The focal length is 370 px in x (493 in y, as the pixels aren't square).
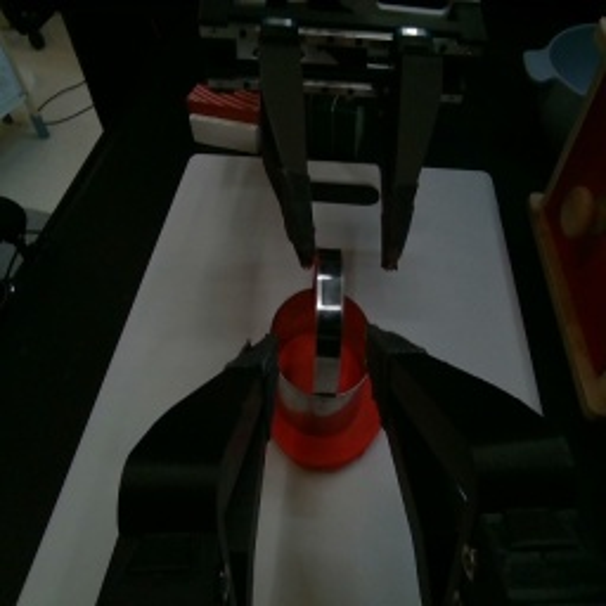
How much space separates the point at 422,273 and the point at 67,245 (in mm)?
285

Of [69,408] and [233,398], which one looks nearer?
[233,398]

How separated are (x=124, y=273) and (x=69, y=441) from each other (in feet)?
0.34

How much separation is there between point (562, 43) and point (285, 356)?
1.231 feet

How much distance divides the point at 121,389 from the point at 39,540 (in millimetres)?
74

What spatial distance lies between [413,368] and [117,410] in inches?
7.96

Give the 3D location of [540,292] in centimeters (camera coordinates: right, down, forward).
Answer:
(17.4, -0.6, 26.6)

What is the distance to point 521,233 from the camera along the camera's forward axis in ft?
0.97

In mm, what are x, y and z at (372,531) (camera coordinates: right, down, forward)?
(38, 89, 192)

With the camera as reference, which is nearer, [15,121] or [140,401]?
[140,401]

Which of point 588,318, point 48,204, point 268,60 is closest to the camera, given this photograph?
point 268,60

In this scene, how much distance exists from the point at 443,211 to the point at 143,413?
0.26 metres

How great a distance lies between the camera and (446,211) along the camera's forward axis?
31.3cm

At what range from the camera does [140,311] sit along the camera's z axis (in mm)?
275

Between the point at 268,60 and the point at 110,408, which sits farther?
the point at 110,408

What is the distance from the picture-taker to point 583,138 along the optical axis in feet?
0.82

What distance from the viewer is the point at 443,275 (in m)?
0.28

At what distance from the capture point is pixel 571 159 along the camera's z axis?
0.26 metres

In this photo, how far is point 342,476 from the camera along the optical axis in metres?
0.21

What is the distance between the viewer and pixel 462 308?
0.26 meters

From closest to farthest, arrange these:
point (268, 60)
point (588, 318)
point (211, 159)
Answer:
point (268, 60) → point (588, 318) → point (211, 159)

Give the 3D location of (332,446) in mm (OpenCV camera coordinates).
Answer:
(18, 60, 207)

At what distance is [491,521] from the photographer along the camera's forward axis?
2.74 inches
